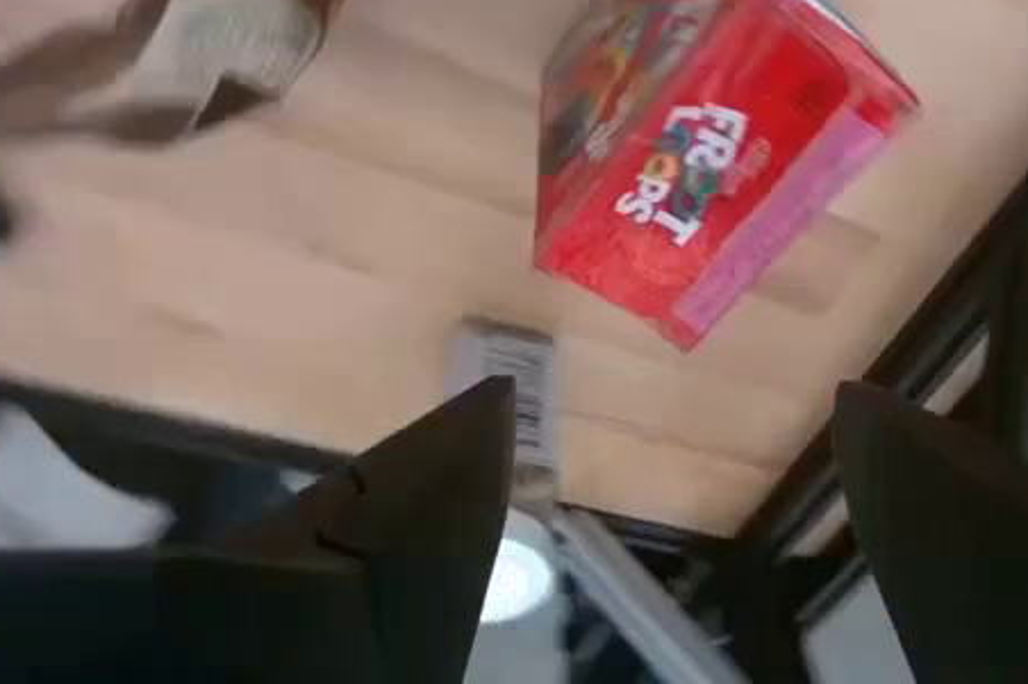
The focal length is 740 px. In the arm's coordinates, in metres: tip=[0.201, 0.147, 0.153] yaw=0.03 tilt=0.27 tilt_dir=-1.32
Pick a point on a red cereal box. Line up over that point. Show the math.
Red cereal box: pixel (708, 117)
Spot straight below the gripper: (660, 237)
Offset right in the picture ~ 0.009 m
Offset up in the picture ~ 0.025 m
Picture right, in the arm's axes = (cos(yaw), sin(yaw)) = (cos(0.03), sin(0.03)) = (1.000, 0.030)
Picture up, in the arm's axes = (-sin(yaw), cos(yaw)) = (-0.030, 1.000)
Move = offset right * picture right + offset up * picture up = 0.009 * (1.000, 0.030) + 0.025 * (-0.030, 1.000) = (0.008, 0.025) m
Goal = tip + move = (0.201, 0.147) + (0.008, 0.025) = (0.209, 0.172) m
Length of the move = sqrt(0.008**2 + 0.025**2) = 0.026 m
Lined up already (within 0.02 m)? 0.026 >= 0.02, so no
